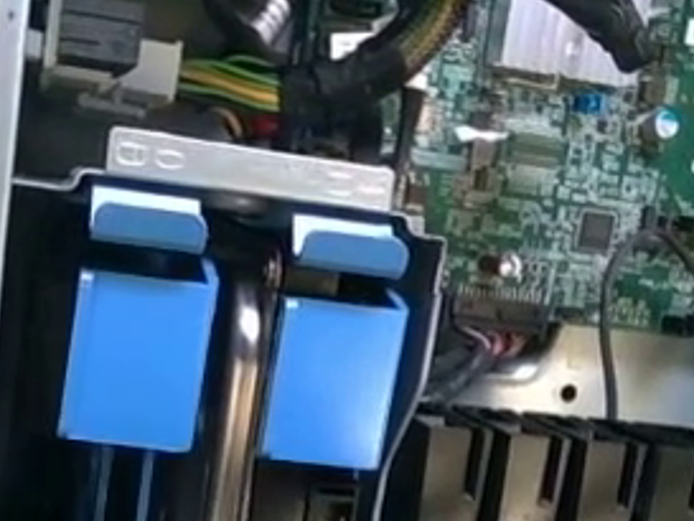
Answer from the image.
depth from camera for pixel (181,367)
Around 15.0 centimeters
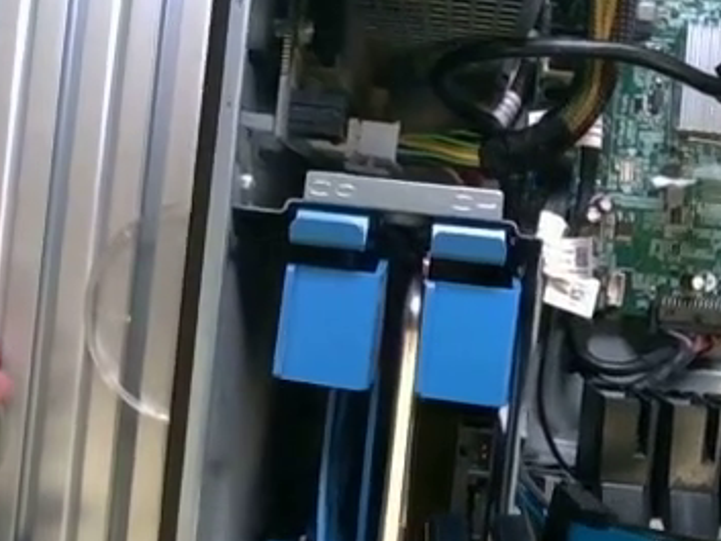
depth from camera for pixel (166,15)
Around 34.9 centimeters
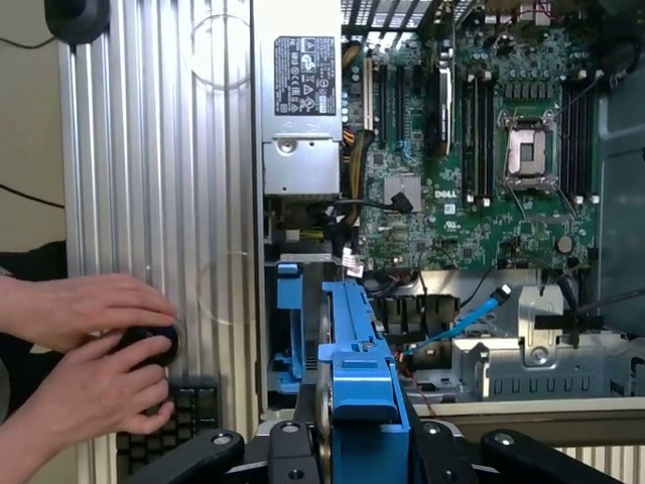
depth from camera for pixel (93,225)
Around 49.3 centimeters
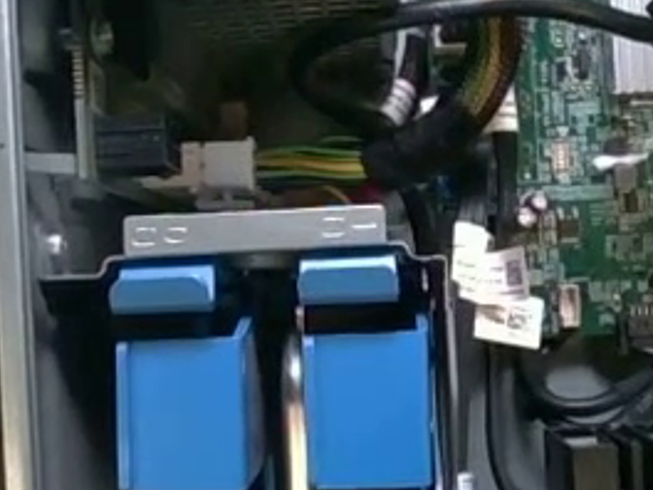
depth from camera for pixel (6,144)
Around 15.5 centimeters
